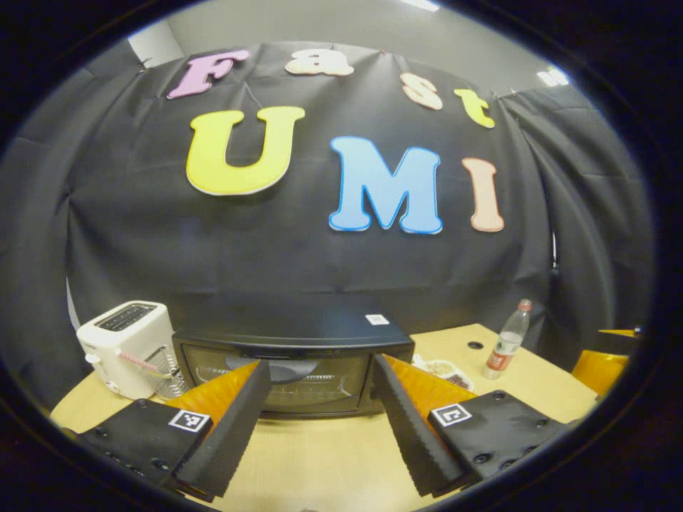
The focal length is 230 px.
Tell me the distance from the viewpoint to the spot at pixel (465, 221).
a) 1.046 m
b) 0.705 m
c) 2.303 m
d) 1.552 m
b
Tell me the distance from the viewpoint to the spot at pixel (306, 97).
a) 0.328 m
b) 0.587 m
b
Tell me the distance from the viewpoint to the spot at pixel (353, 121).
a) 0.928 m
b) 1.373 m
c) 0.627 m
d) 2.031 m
c
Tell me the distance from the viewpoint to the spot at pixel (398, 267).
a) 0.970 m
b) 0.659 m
b
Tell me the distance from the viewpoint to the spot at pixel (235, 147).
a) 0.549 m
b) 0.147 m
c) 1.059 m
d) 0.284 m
a
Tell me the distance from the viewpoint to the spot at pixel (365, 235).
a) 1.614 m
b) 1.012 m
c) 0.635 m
c
